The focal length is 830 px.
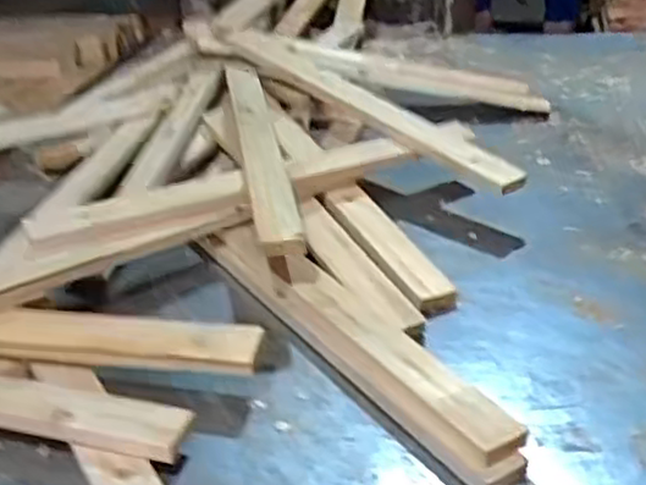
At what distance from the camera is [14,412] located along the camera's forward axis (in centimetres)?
60.4

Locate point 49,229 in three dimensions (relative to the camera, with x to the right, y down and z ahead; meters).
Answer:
(-0.249, -0.012, 0.754)

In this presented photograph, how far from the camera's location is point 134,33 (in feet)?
4.997

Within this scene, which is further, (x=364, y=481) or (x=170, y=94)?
(x=170, y=94)

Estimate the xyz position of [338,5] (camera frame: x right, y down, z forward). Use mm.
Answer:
(30, -451, 1578)

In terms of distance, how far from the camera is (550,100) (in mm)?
1177

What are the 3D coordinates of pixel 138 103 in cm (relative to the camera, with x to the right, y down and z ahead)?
(-24.5, -18.5, 110.1)

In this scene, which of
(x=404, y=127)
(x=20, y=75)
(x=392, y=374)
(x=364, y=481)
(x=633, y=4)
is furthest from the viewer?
(x=633, y=4)

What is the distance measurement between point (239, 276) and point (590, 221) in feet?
1.229

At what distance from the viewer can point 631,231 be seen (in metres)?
0.847

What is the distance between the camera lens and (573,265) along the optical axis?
31.46 inches

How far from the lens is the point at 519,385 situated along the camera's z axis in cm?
64.8

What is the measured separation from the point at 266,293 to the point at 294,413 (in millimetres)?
160

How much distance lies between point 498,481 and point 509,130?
64.9 cm

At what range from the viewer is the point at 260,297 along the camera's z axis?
0.772m

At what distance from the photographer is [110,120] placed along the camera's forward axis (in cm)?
110.0

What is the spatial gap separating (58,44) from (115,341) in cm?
90.8

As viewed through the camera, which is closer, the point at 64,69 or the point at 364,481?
the point at 364,481

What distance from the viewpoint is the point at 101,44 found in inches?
55.85

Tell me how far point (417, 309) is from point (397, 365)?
0.317ft

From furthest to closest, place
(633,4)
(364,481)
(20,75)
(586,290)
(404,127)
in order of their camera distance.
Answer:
(633,4)
(20,75)
(404,127)
(586,290)
(364,481)

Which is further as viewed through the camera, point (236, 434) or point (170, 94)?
point (170, 94)

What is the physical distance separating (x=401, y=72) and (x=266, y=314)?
0.541 metres
